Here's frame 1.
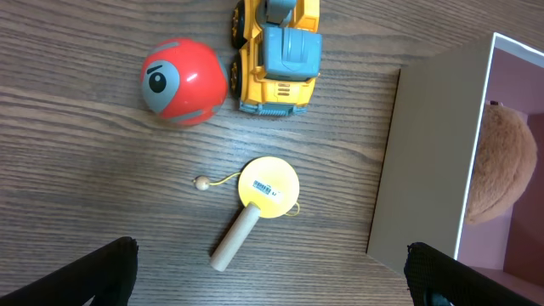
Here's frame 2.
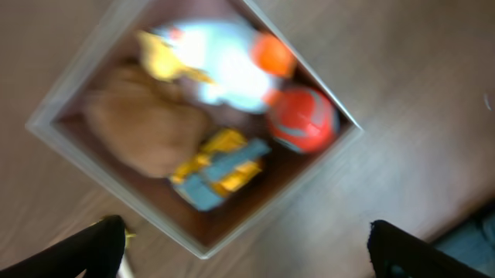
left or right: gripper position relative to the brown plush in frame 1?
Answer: Left.
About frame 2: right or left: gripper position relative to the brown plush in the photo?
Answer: Right.
